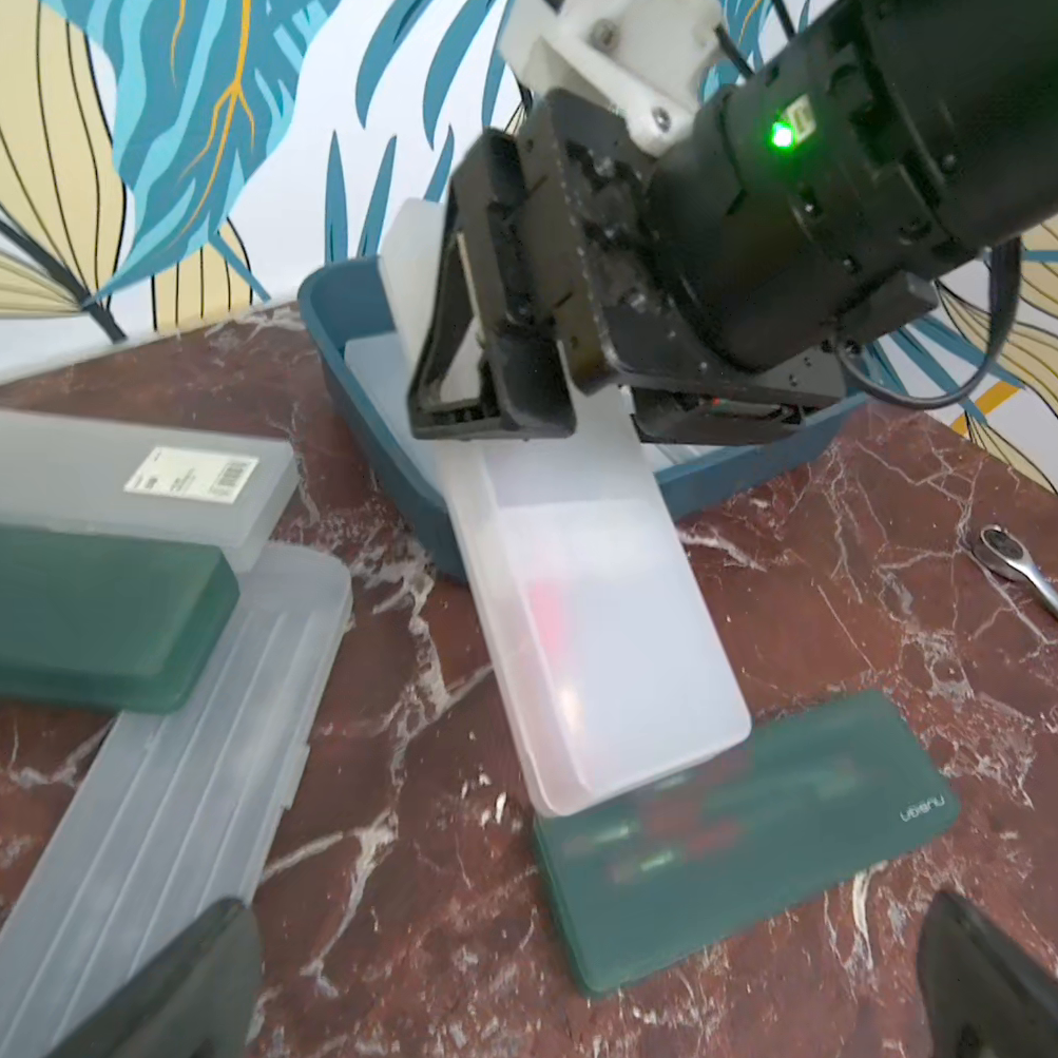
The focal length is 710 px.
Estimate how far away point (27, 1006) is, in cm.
24.4
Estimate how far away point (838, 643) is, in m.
0.43
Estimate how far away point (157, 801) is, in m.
0.29
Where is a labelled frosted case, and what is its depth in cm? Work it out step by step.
Location: (168, 827)
Endpoints: (85, 777), (259, 874)
Span in the image = √((259 − 85)² + (874 − 777)²) = 199 px
Physical span ≈ 8.0 cm
Depth = focal length × physical span ÷ span in the image = 710 × 8.0 ÷ 199 = 28.5 cm
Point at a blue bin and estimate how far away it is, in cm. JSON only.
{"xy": [344, 304], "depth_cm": 47.2}
